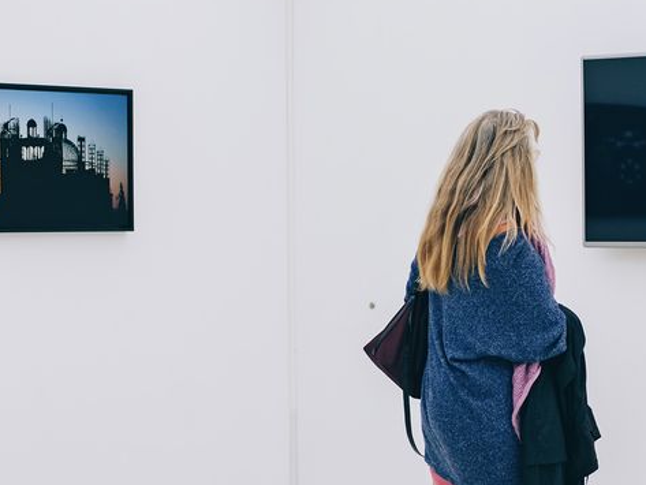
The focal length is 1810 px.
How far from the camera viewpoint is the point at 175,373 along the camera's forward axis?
20.5ft

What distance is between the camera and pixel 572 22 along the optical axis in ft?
19.1

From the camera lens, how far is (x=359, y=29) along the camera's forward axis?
251 inches

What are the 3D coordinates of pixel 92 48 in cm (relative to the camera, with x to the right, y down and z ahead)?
(-76, -64, 604)

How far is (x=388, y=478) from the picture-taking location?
6334mm

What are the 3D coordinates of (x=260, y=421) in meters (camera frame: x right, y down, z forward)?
(-0.22, 0.64, 6.49)

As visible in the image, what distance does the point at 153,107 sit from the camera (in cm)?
620

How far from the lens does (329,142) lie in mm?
6470

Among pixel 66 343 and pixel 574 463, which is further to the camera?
pixel 66 343

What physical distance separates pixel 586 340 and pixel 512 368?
4.31 ft

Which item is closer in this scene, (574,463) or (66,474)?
(574,463)

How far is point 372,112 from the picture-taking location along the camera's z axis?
6.36 metres

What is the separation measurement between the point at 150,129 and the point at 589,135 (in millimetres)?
1515

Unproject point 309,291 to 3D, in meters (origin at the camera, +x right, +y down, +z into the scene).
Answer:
(-0.05, 0.18, 6.53)

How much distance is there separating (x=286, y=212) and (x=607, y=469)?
160 centimetres

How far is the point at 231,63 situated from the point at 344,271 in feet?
2.74

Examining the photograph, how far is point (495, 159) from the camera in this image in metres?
4.56

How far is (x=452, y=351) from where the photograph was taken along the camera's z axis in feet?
15.0

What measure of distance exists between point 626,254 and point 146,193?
1.65m

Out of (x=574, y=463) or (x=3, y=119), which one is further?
(x=3, y=119)

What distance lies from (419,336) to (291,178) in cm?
194
